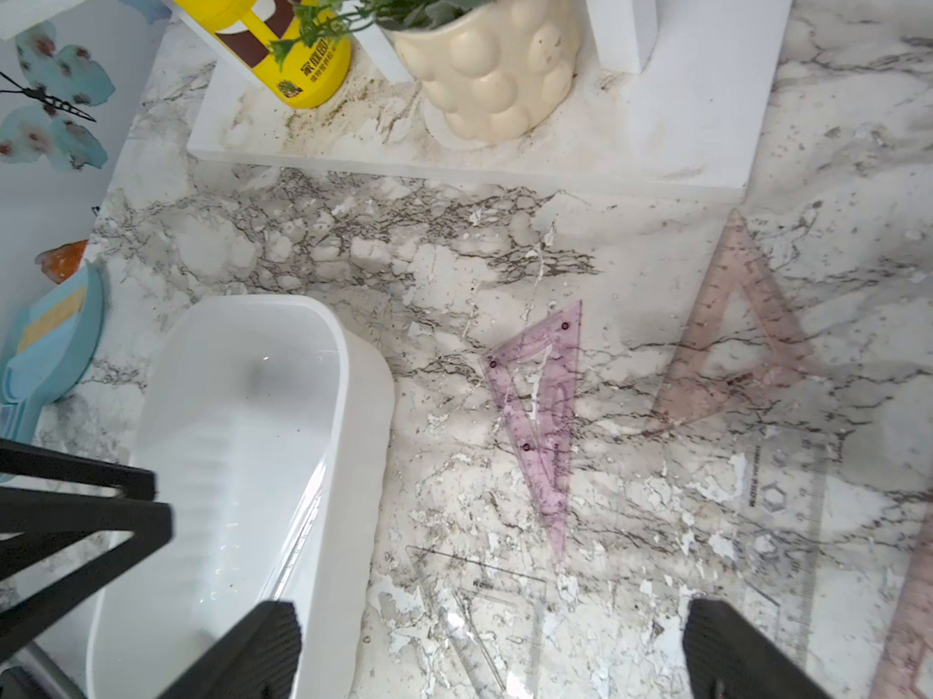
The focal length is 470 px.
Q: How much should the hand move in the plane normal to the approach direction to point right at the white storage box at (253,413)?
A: Go 167 millimeters left and 94 millimeters down.
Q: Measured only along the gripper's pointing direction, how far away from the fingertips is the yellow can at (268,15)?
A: Looks like 296 millimeters.
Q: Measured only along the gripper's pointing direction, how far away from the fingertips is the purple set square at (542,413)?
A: Looks like 162 millimeters.
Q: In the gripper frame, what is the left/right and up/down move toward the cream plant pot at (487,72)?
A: Go 2 millimeters right and 106 millimeters up.
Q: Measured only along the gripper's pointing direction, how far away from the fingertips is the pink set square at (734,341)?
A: Looks like 152 millimeters.
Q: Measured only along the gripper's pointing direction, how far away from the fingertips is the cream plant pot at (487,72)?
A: Looks like 215 millimeters.
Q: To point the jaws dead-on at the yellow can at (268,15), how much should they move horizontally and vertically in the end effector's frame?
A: Shift 137 millimeters left and 141 millimeters up.
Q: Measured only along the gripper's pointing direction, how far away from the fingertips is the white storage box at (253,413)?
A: Looks like 227 millimeters.
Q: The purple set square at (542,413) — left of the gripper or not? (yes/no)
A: no
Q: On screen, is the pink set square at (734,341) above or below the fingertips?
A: In the picture, the pink set square at (734,341) is above the fingertips.
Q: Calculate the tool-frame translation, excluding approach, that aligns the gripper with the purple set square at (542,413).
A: Shift 34 millimeters right and 52 millimeters down.
